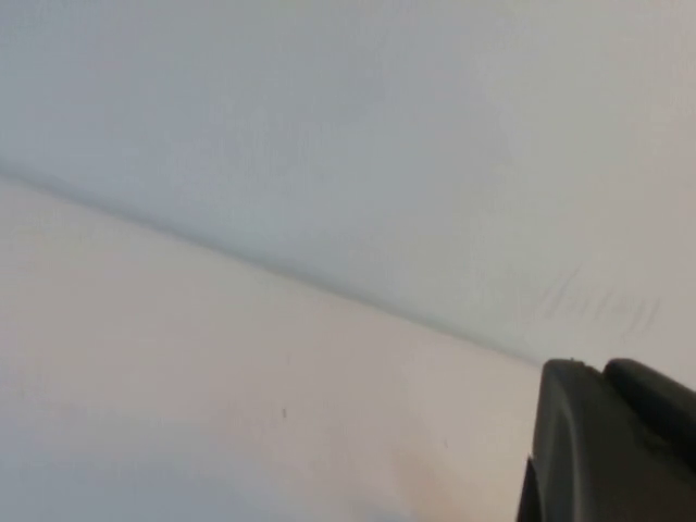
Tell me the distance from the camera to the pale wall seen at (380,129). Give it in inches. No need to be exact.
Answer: 27 inches
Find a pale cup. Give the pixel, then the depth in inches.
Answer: I don't see the pale cup anywhere in the frame.
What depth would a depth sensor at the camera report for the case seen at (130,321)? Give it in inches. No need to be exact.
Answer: This photo doesn't show any case.
